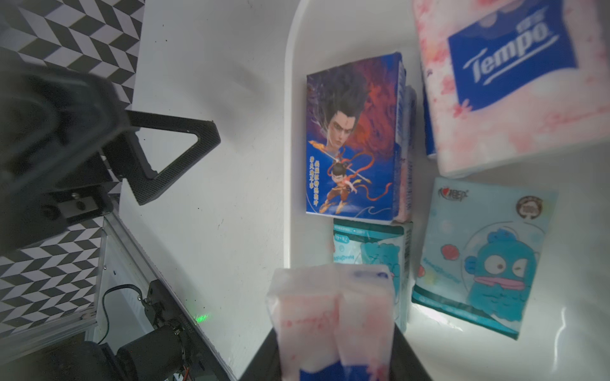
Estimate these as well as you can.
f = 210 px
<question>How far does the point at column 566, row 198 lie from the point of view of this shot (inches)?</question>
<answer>4</answer>
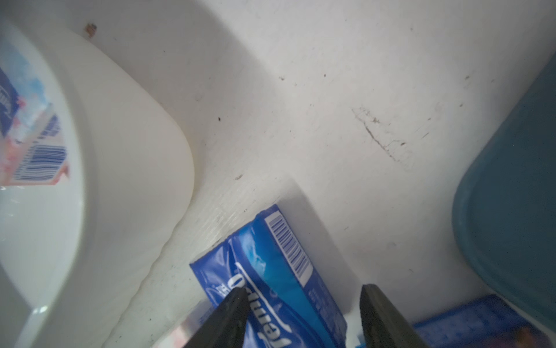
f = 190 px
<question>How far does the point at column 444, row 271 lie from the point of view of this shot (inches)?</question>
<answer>4</answer>
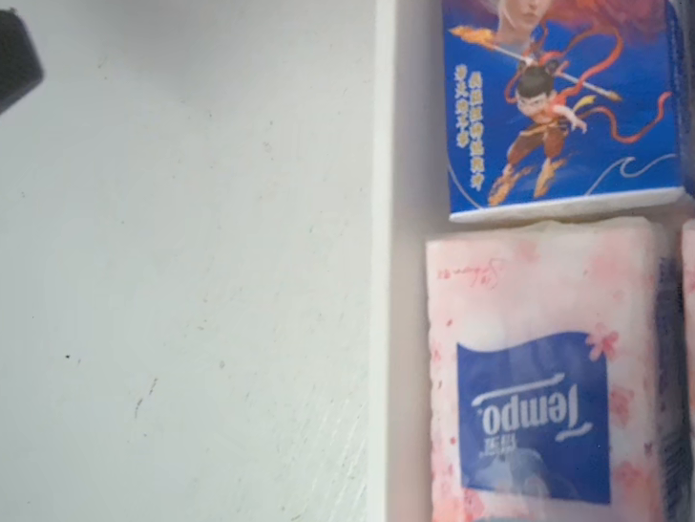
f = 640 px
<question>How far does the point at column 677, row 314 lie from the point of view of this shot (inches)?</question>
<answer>5</answer>
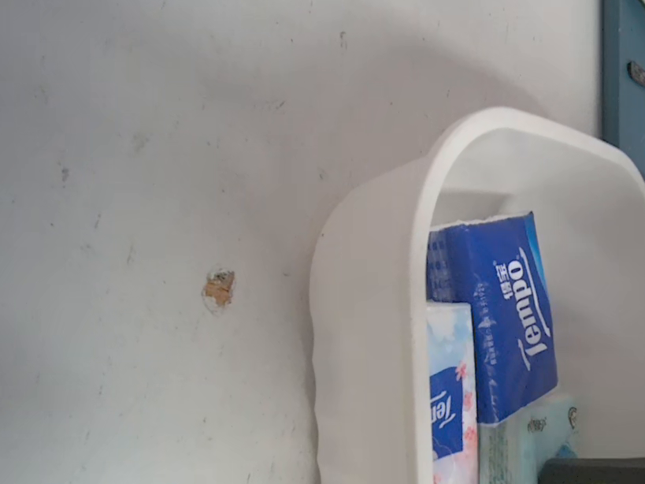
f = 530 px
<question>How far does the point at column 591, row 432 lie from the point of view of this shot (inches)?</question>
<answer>9</answer>
